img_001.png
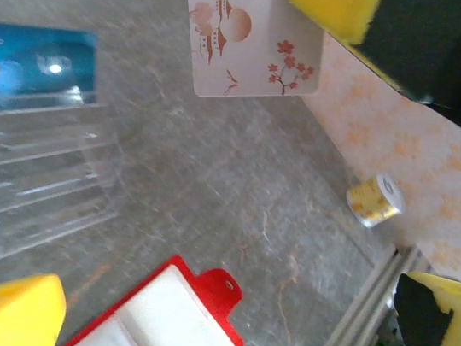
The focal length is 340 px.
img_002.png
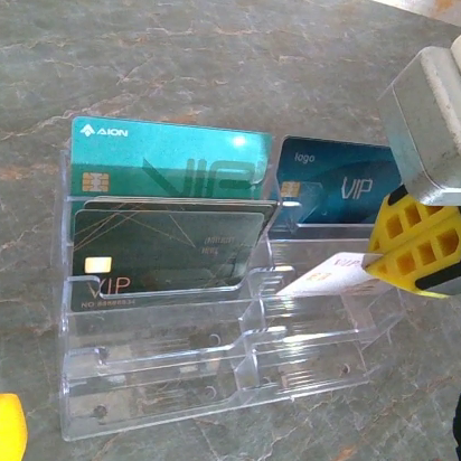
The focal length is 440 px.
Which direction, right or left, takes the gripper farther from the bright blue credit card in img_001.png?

right

